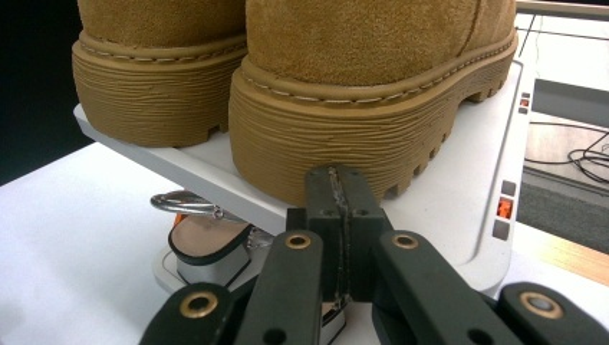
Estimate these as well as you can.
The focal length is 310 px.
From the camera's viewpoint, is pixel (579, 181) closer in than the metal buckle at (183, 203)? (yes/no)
no

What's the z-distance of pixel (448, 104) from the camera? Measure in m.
0.132 metres

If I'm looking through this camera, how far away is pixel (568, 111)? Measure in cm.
132.3 centimetres

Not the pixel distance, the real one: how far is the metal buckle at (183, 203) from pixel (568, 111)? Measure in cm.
166.0 centimetres

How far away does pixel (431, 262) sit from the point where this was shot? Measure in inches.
2.4 inches

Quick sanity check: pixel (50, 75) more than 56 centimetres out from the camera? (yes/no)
yes

